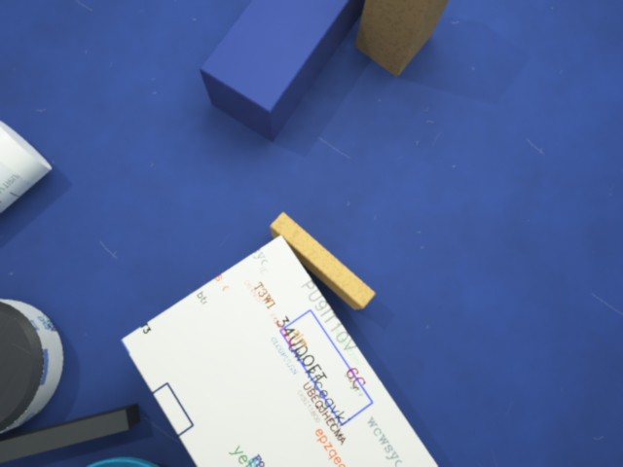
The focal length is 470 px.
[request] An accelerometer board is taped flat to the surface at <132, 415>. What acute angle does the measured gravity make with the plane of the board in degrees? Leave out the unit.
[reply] 0
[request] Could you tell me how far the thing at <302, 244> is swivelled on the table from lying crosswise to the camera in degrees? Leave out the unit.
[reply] 41
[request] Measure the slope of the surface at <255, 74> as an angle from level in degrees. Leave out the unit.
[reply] 0
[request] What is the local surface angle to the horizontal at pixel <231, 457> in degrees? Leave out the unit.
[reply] 0
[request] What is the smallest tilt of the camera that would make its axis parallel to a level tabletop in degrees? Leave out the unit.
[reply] 79
